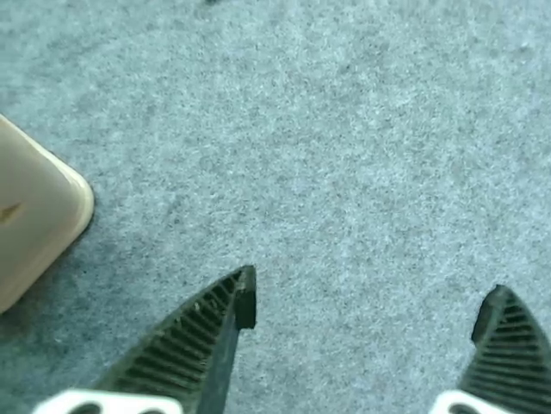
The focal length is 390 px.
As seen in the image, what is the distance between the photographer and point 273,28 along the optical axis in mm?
215

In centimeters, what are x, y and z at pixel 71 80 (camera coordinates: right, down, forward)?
(-10.7, -6.2, 19.2)

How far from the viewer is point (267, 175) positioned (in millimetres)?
191

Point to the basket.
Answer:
(34,224)

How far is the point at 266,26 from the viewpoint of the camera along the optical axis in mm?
215

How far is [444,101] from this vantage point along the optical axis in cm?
21.6

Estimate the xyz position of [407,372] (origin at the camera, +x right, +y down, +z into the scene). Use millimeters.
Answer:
(53, 74, 175)

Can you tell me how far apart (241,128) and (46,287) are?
0.11 m

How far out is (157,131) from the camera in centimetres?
19.0

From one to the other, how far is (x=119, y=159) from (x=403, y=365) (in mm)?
161

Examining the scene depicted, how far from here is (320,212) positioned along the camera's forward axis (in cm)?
18.9

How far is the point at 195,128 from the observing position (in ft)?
0.63

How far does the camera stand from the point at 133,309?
0.17 m

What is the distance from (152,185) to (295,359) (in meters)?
0.10

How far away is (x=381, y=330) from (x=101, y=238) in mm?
133
